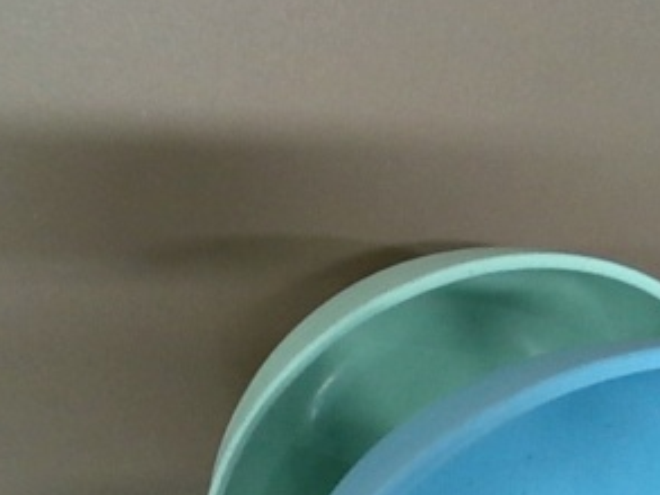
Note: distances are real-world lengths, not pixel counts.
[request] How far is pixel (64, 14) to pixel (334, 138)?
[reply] 2.7 inches
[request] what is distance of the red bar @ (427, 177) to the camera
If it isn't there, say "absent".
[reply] absent
